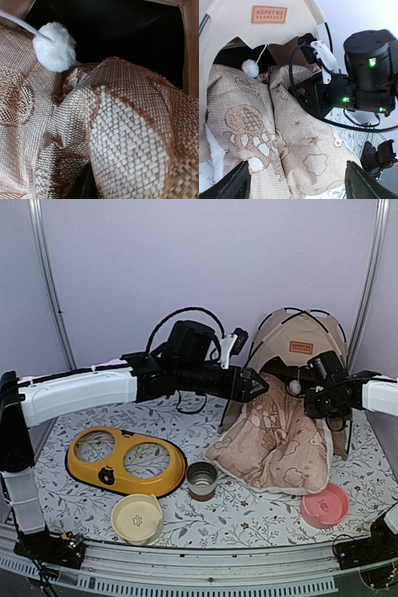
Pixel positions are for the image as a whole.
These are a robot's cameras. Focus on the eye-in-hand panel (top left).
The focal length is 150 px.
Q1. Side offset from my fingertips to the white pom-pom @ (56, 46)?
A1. left 4.1 cm

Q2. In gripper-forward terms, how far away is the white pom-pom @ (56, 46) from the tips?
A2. about 5.3 cm

